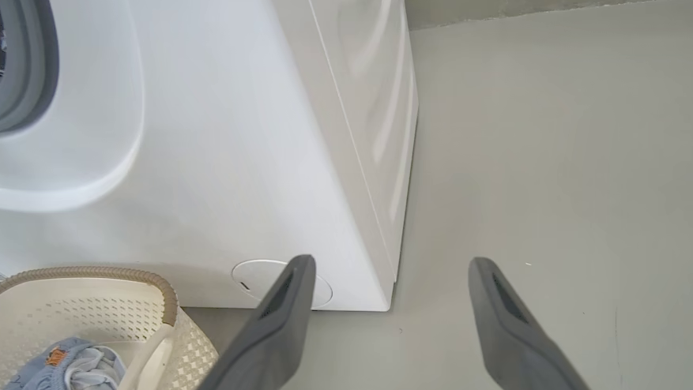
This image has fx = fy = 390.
What is the depth value of the cream basket @ x=71, y=274?
Answer: 45.4 cm
What is the depth value of the white washing machine @ x=230, y=117?
Answer: 25.3 cm
What is the depth value of pixel x=628, y=345?
Answer: 34.9 cm
What is the depth value of pixel x=276, y=120?
Answer: 24.8 cm
What is the depth value of pixel x=129, y=276?
Answer: 42.6 cm
